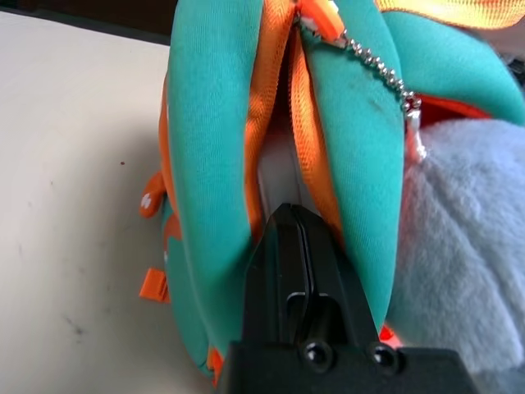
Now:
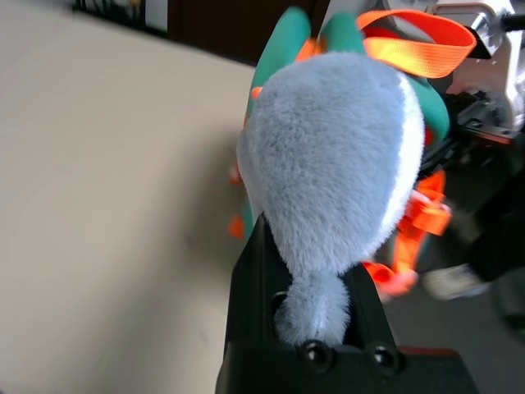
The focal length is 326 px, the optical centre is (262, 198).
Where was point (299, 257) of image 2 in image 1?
moved
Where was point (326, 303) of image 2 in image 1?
moved
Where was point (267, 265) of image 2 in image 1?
on the gripper
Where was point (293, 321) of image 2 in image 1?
moved
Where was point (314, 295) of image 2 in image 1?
moved
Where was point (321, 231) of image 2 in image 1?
moved
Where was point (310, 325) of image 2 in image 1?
moved
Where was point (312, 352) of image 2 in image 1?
on the gripper
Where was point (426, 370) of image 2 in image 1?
on the gripper
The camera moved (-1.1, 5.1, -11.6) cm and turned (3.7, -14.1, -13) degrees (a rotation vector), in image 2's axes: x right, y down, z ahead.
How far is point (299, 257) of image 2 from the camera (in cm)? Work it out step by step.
Match in image 1: it moved, so can't triangulate
Depth ~ 9.1 cm
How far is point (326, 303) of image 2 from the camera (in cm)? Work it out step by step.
Match in image 1: it moved, so can't triangulate
Depth ~ 8.4 cm
